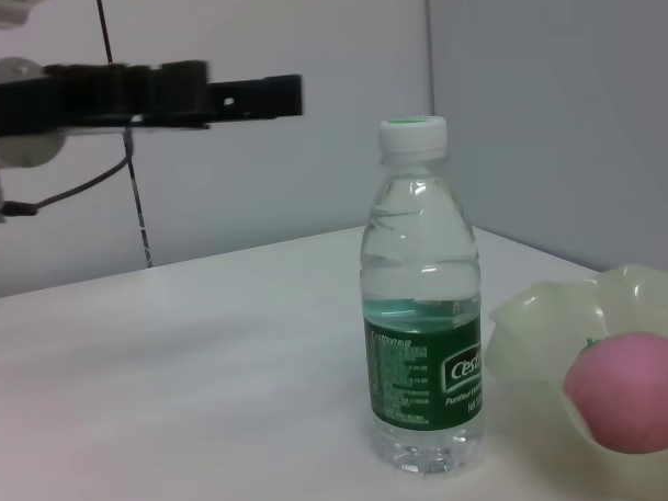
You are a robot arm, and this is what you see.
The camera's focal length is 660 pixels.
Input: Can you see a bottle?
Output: Yes
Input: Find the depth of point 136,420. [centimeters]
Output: 42
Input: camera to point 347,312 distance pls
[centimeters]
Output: 55
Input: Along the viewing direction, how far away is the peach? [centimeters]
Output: 31
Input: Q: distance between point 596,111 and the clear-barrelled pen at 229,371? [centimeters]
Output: No clear-barrelled pen visible
